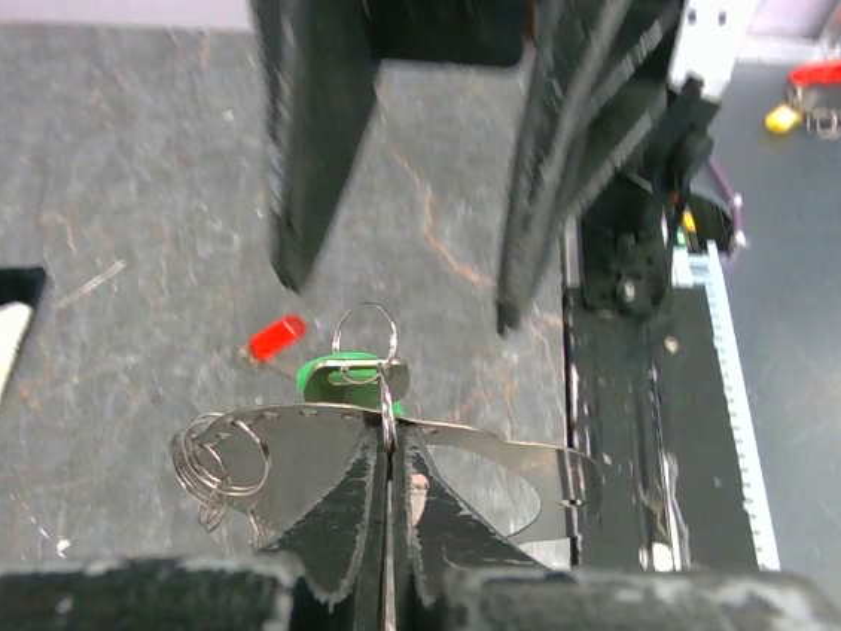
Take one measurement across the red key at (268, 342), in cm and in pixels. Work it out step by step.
Real span ≈ 5.1 cm
Endpoints: (249, 356), (303, 320)
Span in the image = √((303 − 249)² + (356 − 320)²) = 65 px
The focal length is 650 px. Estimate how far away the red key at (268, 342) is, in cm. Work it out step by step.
Depth = focal length × real span / span in the image = 650 × 5.1 / 65 = 51.0 cm
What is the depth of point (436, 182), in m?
0.592
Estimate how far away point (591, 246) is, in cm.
53.3
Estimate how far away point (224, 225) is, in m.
0.566
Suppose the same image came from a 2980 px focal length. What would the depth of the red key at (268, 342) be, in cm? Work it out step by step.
Depth = focal length × real span / span in the image = 2980 × 5.1 / 65 = 233.8 cm
